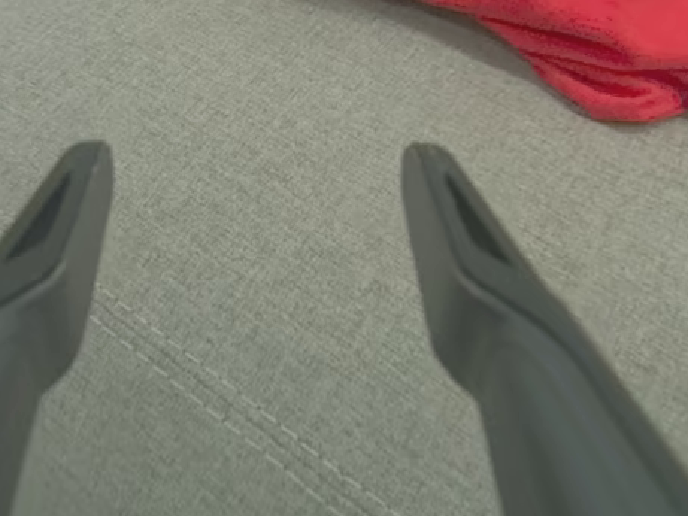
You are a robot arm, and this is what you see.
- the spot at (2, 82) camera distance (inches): 9.6
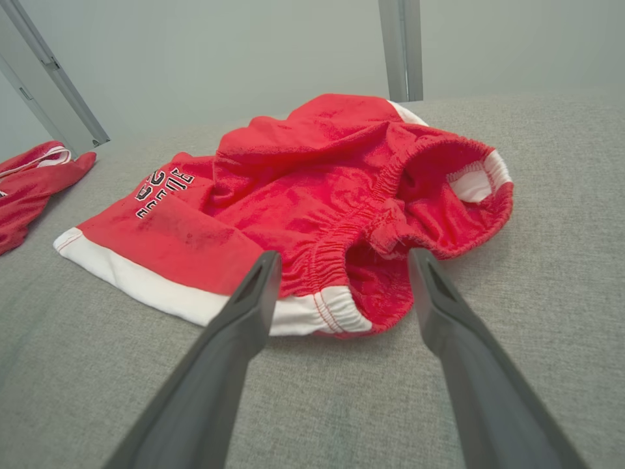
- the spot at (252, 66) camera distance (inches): 29.5
